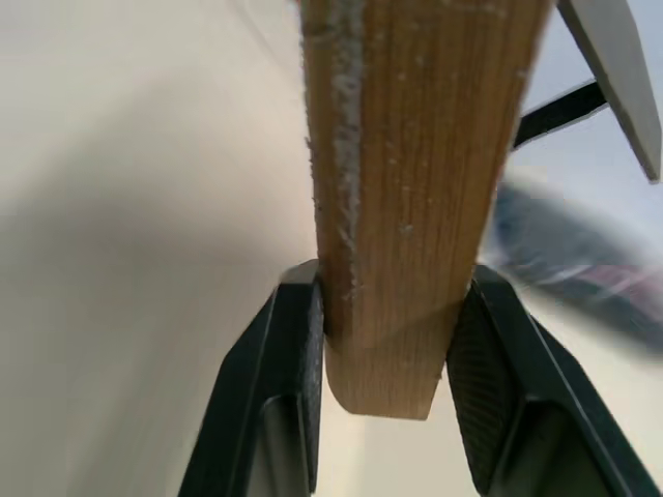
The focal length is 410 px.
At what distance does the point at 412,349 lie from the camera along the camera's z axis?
8.2 cm

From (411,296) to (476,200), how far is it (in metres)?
0.020

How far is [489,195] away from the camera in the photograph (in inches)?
2.41

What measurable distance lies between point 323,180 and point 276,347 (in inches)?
1.04

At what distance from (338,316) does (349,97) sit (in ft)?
0.131

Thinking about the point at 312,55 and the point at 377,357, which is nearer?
the point at 312,55

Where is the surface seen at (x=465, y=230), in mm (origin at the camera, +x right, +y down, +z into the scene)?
(22, -3, 64)

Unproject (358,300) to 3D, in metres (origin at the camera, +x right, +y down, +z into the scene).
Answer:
(0.006, 0.009, 0.074)

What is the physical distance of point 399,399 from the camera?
0.097 metres

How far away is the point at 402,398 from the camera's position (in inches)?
3.81

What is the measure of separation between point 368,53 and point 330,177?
0.018 meters

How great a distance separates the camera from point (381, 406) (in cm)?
10.0

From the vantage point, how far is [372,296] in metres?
0.072

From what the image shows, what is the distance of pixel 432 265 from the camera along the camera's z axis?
0.221ft

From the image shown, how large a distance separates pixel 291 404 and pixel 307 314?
1.5cm

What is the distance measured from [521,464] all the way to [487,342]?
19 millimetres

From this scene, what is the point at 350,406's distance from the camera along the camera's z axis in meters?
0.102

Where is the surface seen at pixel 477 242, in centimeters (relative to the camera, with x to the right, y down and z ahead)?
(2.4, -0.1, 6.5)

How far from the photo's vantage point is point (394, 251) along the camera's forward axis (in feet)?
0.218
